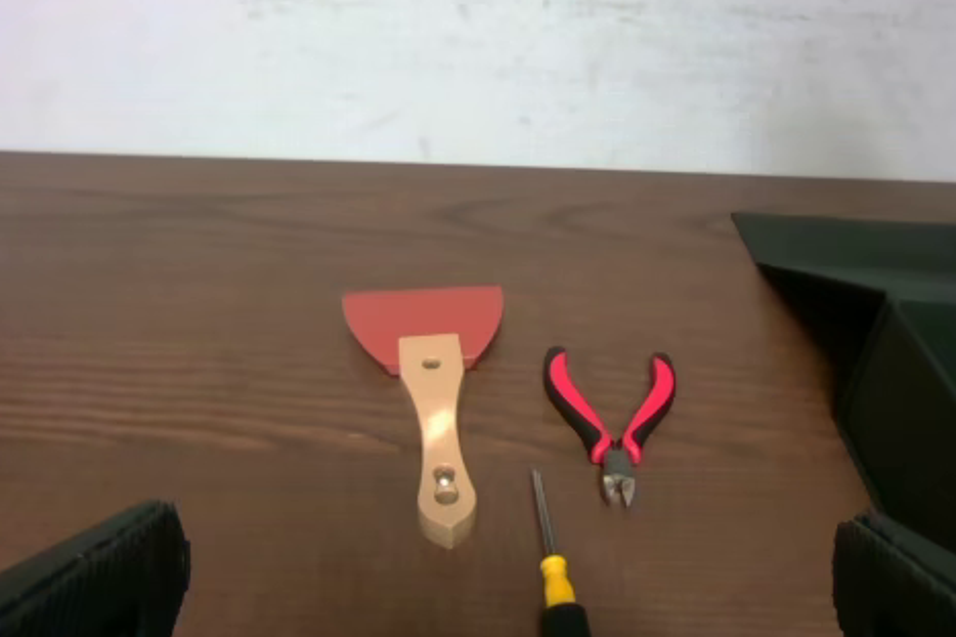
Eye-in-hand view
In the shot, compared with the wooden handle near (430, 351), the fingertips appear lower.
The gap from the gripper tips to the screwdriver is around 168 millimetres.
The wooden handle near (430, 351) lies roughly 275 millimetres from the fingertips.
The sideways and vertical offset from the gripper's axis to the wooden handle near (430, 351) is 46 millimetres left and 110 millimetres down.
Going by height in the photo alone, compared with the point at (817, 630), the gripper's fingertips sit higher.
